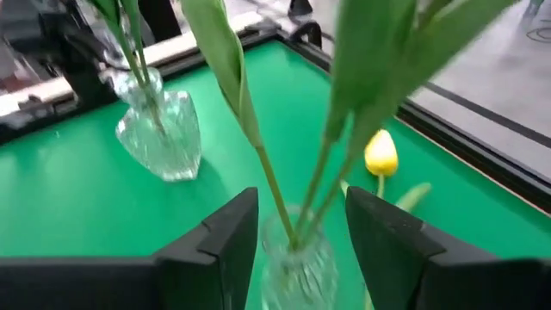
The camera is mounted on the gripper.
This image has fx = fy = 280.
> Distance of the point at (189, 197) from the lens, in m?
The point at (189, 197) sits 0.328 m from the camera.
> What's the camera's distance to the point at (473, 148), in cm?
Looking through the camera, the point at (473, 148) is about 30.6 cm away.
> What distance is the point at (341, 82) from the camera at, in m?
From the viewpoint of this photo, the point at (341, 82) is 0.099 m away.
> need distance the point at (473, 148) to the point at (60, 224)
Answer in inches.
Between the point at (473, 148) and the point at (60, 224), the distance is 18.9 in.
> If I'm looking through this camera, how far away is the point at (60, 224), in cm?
The camera is separated from the point at (60, 224) by 32.5 cm.
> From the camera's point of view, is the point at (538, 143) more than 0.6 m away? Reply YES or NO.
YES
